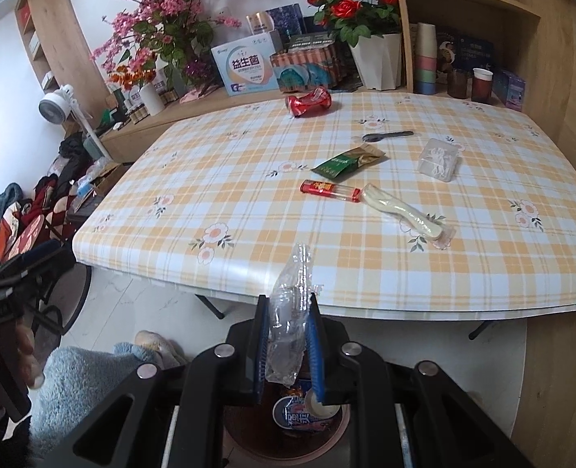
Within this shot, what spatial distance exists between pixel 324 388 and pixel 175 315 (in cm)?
93.8

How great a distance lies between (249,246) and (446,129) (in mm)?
449

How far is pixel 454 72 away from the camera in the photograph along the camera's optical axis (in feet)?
1.700

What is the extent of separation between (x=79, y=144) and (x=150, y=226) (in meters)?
1.783

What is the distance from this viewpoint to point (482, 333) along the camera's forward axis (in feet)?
1.818

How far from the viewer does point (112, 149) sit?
1427 millimetres

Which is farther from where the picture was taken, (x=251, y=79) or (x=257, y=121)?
(x=251, y=79)

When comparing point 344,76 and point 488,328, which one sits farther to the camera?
point 344,76

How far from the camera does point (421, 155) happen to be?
0.349 metres

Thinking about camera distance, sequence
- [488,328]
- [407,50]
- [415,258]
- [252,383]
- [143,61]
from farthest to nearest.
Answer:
[143,61] > [488,328] > [407,50] > [415,258] > [252,383]

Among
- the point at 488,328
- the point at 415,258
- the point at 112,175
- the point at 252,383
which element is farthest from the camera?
the point at 112,175

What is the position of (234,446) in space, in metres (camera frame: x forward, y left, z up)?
(0.323, 0.095, -0.380)

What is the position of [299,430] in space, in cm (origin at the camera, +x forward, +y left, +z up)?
(46.7, -2.8, -46.7)

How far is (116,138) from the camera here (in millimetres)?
1310

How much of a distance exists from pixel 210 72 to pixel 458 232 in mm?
1282

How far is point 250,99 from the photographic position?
837 millimetres

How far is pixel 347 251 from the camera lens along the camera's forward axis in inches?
11.13

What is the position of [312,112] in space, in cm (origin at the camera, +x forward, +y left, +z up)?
(55.1, -6.0, 29.0)

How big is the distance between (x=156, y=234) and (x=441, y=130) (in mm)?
573

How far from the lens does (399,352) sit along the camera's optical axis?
0.609 meters

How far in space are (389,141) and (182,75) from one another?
46.10 inches

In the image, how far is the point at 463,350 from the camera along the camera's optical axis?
21.56 inches
